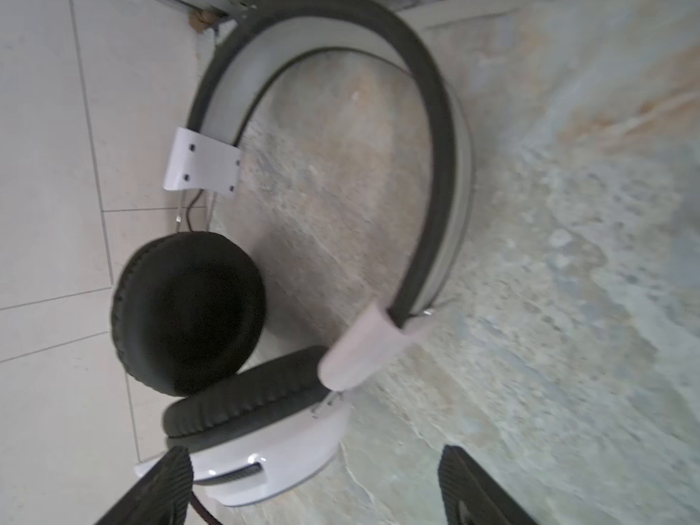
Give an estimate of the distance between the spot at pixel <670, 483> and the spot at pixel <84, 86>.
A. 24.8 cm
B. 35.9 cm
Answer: B
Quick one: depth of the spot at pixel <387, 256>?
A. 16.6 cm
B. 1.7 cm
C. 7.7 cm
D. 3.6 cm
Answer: A
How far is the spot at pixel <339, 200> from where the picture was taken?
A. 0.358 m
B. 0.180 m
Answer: B
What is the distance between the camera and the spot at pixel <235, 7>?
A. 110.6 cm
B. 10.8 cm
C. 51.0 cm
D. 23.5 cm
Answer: D
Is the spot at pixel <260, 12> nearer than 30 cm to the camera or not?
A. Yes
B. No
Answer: A
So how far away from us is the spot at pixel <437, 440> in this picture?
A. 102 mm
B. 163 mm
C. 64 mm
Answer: B
